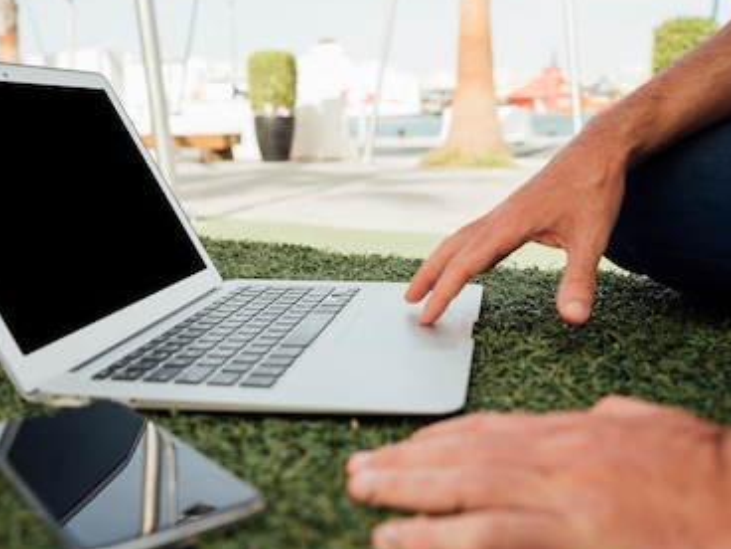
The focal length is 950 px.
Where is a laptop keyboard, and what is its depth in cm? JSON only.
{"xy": [237, 339], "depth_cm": 51.1}
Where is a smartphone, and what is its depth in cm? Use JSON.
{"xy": [116, 482], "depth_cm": 35.8}
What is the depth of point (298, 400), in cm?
43.5
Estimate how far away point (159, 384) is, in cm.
44.9
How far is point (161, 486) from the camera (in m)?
0.354
